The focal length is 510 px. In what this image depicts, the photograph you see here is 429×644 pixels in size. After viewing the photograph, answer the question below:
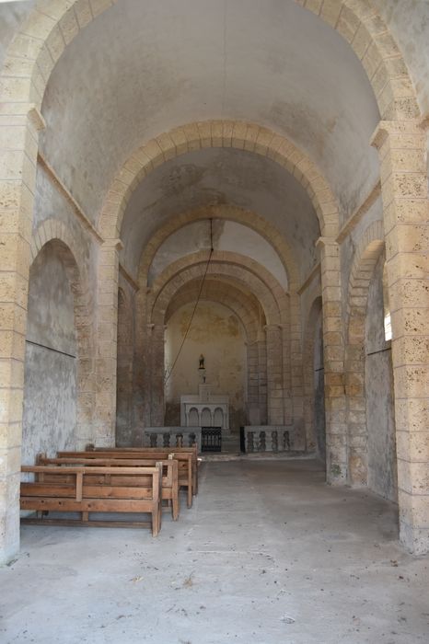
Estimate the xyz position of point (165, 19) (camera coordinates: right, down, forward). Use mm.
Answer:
(-716, -4398, 7445)

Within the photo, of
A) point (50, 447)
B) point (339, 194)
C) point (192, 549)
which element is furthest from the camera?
point (339, 194)

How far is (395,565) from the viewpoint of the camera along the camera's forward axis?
478 centimetres

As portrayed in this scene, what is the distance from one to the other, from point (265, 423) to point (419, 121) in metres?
14.5

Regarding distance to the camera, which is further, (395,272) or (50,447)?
(50,447)

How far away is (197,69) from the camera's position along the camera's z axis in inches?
344

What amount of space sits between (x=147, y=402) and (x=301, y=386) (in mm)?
4507

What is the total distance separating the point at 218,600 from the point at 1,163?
471 centimetres

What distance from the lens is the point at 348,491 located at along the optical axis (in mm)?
8492

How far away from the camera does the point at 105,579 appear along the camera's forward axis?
14.3 feet

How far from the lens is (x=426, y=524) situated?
5.17 meters

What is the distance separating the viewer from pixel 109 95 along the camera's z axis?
8258 millimetres

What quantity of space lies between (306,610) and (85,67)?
23.6 feet

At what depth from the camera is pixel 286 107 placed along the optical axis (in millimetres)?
9328

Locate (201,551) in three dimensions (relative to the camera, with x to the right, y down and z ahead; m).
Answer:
(-0.13, 2.31, 5.15)

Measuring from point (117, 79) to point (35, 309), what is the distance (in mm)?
3898

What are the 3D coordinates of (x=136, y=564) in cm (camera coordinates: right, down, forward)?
(-72, 224, 473)

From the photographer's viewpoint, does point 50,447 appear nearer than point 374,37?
No

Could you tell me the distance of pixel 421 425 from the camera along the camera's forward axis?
5320 mm

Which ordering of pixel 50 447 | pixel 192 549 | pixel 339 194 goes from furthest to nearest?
1. pixel 339 194
2. pixel 50 447
3. pixel 192 549

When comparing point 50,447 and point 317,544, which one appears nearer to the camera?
point 317,544

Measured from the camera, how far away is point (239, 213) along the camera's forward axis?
15195 mm

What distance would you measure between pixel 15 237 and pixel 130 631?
12.5 feet
